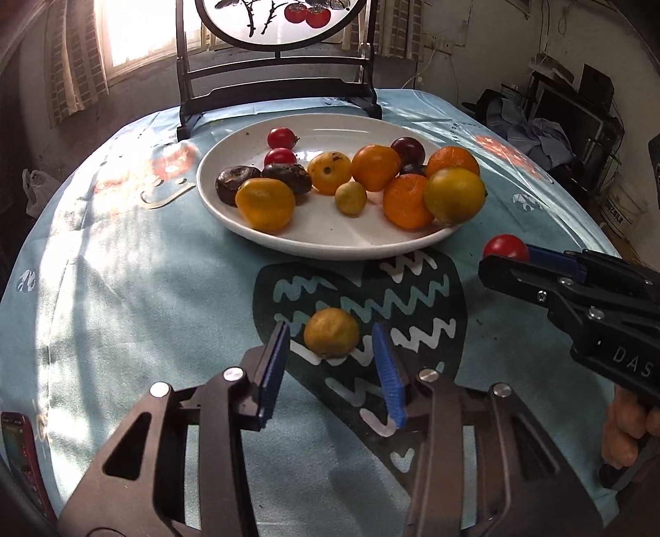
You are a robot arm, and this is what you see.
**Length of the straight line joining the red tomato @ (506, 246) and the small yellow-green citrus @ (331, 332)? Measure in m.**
roughly 0.103 m

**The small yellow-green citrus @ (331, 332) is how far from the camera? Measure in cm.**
roughly 12.2 cm

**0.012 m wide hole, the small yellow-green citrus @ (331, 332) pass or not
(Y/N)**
N

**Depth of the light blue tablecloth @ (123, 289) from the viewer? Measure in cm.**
roughly 14.5 cm

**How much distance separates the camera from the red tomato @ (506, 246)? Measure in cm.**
roughly 11.1 cm

